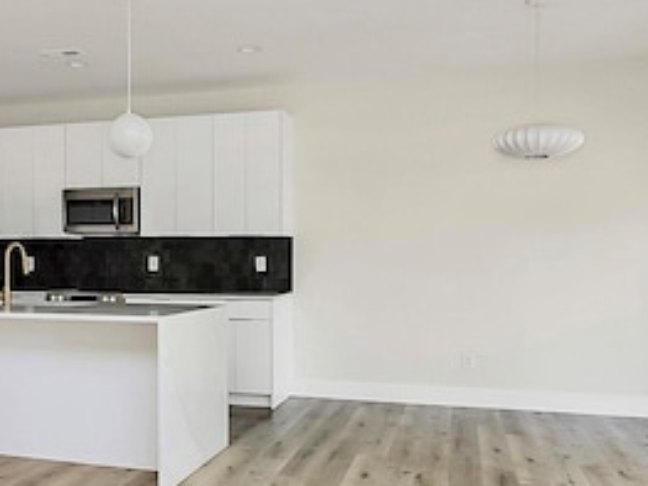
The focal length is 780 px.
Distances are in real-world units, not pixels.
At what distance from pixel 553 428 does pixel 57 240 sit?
4.50m

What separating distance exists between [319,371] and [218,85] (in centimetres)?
262

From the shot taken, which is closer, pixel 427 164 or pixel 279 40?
pixel 279 40

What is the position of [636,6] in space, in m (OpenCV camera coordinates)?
(1.82, -1.39, 5.04)

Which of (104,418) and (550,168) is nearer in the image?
(104,418)

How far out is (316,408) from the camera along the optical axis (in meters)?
6.22

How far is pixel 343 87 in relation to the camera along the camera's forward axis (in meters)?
6.75

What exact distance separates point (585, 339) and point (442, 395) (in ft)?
3.83

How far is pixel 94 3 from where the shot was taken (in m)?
4.51

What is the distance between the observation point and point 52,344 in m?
4.31

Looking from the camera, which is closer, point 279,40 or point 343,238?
point 279,40

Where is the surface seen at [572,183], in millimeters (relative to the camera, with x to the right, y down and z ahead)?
(1880, -443, 6417)

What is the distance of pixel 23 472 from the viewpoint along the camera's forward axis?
4.07m

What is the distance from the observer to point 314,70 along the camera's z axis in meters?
6.35

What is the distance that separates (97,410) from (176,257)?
268cm

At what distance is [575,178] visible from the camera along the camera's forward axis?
642cm

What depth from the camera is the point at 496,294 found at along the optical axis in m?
6.48

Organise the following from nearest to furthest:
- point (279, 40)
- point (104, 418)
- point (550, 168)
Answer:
1. point (104, 418)
2. point (279, 40)
3. point (550, 168)

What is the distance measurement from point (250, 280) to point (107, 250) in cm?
142

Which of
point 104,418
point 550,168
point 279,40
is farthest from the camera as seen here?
point 550,168

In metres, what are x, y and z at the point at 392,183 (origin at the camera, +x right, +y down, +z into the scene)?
(0.54, -0.48, 6.65)

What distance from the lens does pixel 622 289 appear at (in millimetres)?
6324

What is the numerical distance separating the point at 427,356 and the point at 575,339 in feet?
3.68
